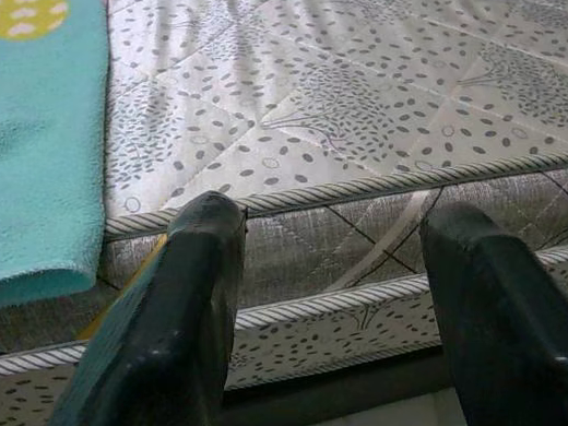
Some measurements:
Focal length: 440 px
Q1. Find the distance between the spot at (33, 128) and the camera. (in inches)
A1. About 11.2 inches.

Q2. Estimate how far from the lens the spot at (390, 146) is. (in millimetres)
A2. About 289 millimetres.

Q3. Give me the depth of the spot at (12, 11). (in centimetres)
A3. About 38.0 centimetres.

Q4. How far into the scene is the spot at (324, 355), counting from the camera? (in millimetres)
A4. About 363 millimetres.

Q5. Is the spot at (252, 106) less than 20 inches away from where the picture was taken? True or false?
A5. True.

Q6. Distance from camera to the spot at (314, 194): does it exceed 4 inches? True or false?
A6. True.

